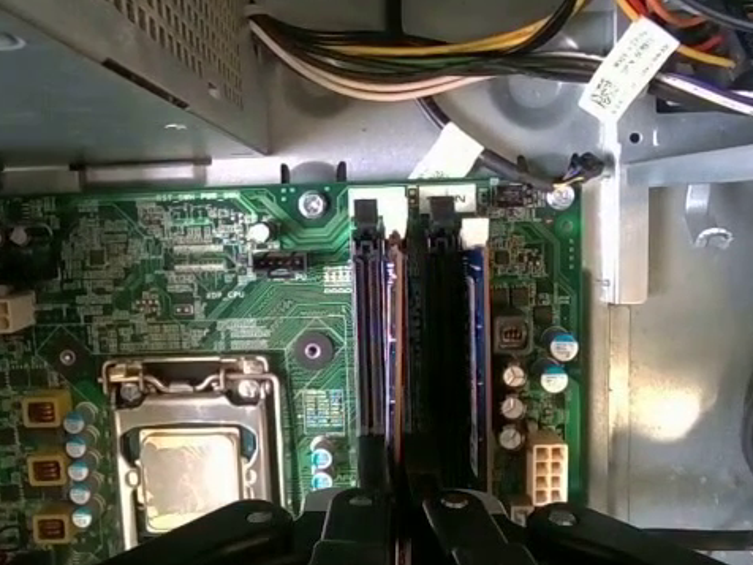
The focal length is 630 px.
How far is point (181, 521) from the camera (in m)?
0.19
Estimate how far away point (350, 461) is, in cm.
19.1
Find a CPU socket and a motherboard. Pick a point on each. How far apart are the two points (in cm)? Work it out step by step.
CPU socket: pixel (195, 418), depth ≈ 18.6 cm
Motherboard: pixel (79, 371), depth ≈ 19.0 cm
Offset in the image plane ≈ 3.9 cm
Depth offset = 19.0 - 18.6 = 0.4 cm
Total distance = √(offset in the image plane² + depth offset²) = √(3.9² + 0.4²) = 3.9 cm
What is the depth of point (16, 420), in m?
0.19
